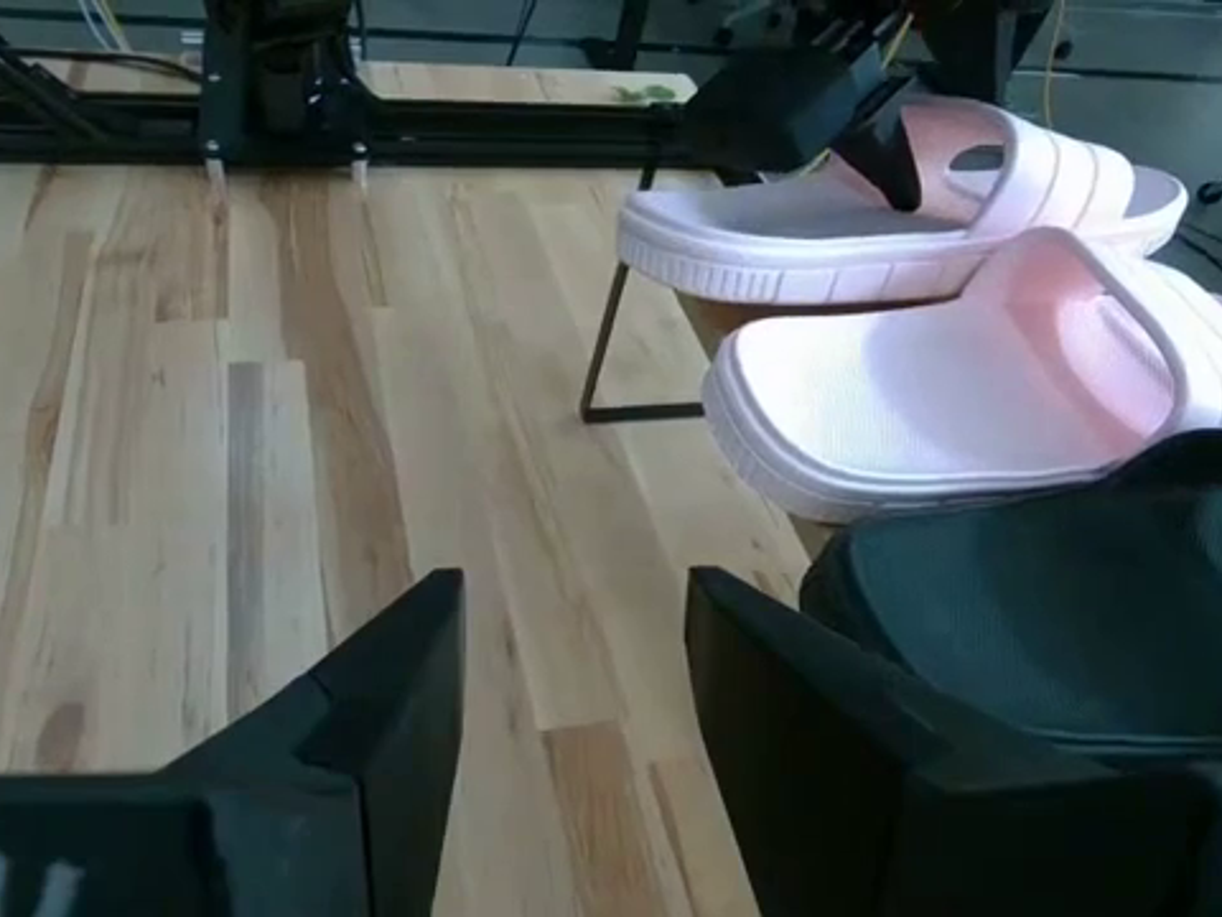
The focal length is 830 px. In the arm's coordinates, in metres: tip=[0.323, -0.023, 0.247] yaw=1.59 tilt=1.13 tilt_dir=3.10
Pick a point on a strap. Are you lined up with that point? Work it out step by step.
Strap: at (1210, 457)
Where the gripper would land if it went straight down: below the image
Offset right in the image ≈ 0.201 m
Offset up in the image ≈ 0.103 m
Image right, in the arm's axes = (cos(yaw), sin(yaw)) = (cos(1.59), sin(1.59)) = (-0.019, 1.000)
Image up, in the arm's axes = (-sin(yaw), cos(yaw)) = (-1.000, -0.019)
Move = offset right · image right + offset up · image up = 0.201 · (-0.019, 1.000) + 0.103 · (-1.000, -0.019) = (-0.107, 0.199) m
New position = tip + move = (0.323, -0.023) + (-0.107, 0.199) = (0.216, 0.176) m
Length of the move = √((-0.107)² + 0.199²) = 0.226 m
Lined up (within 0.02 m)? 0.226 ≥ 0.02, so no
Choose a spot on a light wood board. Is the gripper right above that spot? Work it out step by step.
Light wood board: at (105, 416)
Where the gripper would land if it went straight down: below the image
Offset right in the image ≈ -0.204 m
Offset up in the image ≈ 0.263 m
Image right, in the arm's axes = (cos(yaw), sin(yaw)) = (cos(1.59), sin(1.59)) = (-0.019, 1.000)
Image up, in the arm's axes = (-sin(yaw), cos(yaw)) = (-1.000, -0.019)
Move = offset right · image right + offset up · image up = -0.204 · (-0.019, 1.000) + 0.263 · (-1.000, -0.019) = (-0.259, -0.209) m
New position = tip + move = (0.323, -0.023) + (-0.259, -0.209) = (0.064, -0.232) m
Length of the move = √((-0.259)² + (-0.209)²) = 0.333 m
Lined up (within 0.02 m)? 0.333 ≥ 0.02, so no
